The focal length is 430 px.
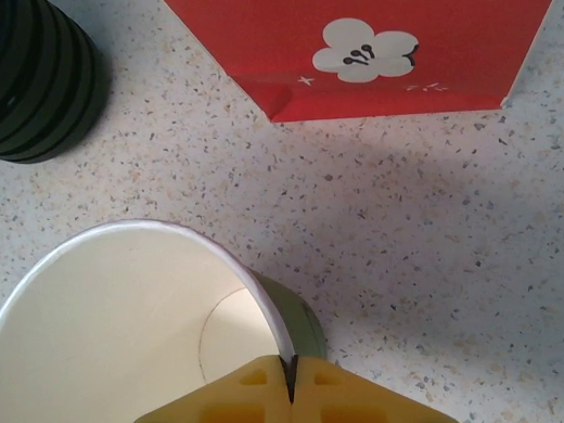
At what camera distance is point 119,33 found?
25.8cm

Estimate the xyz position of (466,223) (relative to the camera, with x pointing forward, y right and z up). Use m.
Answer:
(0.184, 0.081, -0.005)

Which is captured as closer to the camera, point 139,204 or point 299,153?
point 299,153

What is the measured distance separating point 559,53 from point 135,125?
214 millimetres

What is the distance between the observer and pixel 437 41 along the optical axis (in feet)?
0.455

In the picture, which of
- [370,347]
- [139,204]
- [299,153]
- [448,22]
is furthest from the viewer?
[139,204]

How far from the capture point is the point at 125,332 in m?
0.146

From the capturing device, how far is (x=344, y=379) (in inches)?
3.08

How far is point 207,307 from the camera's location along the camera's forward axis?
7.18 inches

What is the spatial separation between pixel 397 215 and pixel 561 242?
67 mm

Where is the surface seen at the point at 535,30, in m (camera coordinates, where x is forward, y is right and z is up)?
(0.130, 0.078, 0.056)

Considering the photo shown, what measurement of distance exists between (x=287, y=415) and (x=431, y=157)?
0.154 meters

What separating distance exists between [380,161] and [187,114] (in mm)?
108

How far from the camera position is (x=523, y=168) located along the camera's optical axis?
181 millimetres

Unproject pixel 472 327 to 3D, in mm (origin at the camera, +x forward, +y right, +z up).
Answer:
(176, 80, -49)

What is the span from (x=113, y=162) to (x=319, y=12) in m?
0.161

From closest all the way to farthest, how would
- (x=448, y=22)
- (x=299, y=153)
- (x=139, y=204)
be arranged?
(x=448, y=22)
(x=299, y=153)
(x=139, y=204)

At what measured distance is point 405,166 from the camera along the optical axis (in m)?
0.196

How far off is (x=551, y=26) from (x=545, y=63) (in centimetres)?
1.7

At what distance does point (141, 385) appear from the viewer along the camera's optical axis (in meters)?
0.154

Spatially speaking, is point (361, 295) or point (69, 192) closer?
point (361, 295)

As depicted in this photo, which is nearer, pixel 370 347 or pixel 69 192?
pixel 370 347

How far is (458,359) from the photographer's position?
0.575 feet
